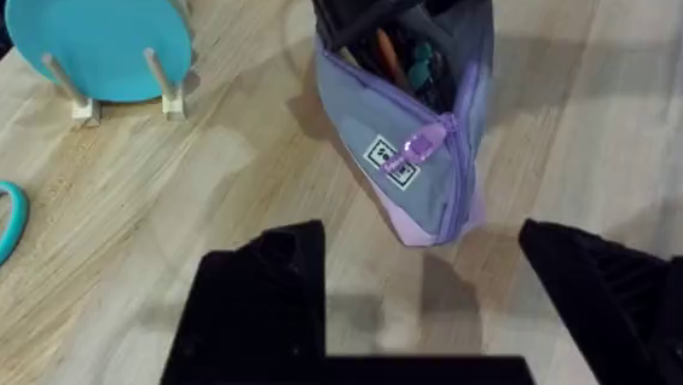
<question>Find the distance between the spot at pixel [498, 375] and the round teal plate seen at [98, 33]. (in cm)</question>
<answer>31.7 centimetres</answer>
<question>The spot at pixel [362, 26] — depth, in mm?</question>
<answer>217 millimetres</answer>
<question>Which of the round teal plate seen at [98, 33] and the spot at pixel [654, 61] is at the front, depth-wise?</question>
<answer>the round teal plate seen at [98, 33]</answer>
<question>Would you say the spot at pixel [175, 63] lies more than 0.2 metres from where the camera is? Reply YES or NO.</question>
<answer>YES</answer>
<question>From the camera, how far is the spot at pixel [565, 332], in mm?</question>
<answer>337 millimetres</answer>
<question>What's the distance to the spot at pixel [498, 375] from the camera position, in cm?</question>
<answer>9.3 centimetres</answer>
